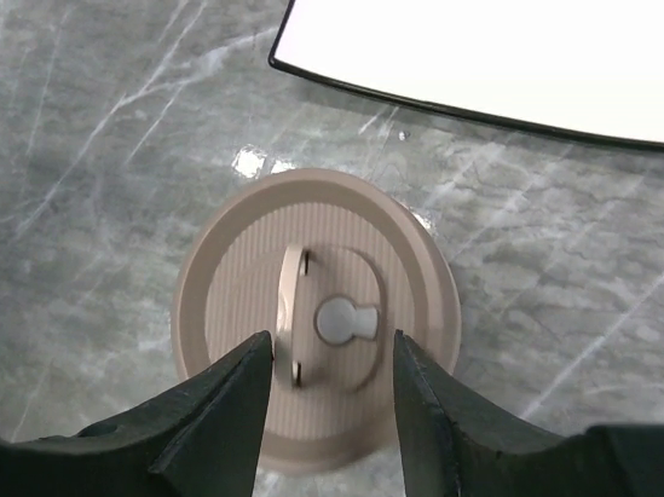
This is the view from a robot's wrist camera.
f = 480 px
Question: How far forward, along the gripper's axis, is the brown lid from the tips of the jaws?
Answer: 2.3 centimetres along the approach axis.

